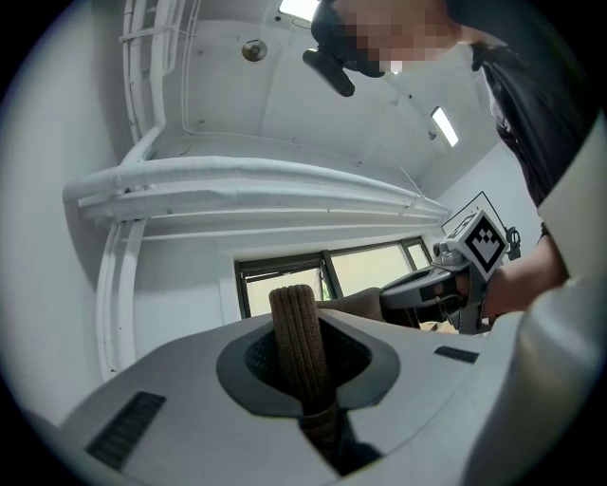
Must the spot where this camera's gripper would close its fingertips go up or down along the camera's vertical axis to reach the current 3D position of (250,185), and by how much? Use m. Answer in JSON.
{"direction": "up", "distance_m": 0.417}

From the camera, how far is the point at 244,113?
50.77 inches

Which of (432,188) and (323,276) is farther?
(432,188)

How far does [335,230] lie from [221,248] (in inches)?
41.07

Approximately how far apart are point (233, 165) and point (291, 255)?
0.984 meters

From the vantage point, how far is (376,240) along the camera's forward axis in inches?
70.40

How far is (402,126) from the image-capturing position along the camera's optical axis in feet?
5.786

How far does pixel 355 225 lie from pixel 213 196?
1.380 metres

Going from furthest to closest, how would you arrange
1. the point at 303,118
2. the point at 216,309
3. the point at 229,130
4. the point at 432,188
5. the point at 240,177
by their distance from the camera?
the point at 432,188 → the point at 303,118 → the point at 229,130 → the point at 216,309 → the point at 240,177

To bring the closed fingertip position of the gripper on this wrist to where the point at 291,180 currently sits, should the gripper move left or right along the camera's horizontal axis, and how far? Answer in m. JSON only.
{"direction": "left", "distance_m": 0.075}

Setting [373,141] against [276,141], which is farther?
[373,141]

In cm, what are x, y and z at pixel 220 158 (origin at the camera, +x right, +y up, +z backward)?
(-41.7, 42.6, -60.5)

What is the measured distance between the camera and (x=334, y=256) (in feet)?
5.476

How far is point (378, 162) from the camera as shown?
7.927 ft

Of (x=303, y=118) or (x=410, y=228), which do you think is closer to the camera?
(x=303, y=118)

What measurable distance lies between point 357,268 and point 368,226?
54.1cm

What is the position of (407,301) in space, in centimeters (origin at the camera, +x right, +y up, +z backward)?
(13.5, -7.7, -15.3)

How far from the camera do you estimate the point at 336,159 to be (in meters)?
2.016

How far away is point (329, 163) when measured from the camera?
188.3 cm

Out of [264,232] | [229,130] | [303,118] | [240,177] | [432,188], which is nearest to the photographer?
[240,177]

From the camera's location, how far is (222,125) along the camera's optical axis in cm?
132.3

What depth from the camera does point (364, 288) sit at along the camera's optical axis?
1.642 m

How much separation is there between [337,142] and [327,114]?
0.484m

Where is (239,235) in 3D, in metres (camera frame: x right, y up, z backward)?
(-0.490, 0.049, -1.051)

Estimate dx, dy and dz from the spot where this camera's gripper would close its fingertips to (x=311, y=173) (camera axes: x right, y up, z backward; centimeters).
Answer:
(4.4, 47.2, -70.8)

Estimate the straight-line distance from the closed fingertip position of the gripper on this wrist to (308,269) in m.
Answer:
1.350

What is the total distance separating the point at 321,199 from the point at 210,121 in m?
1.678
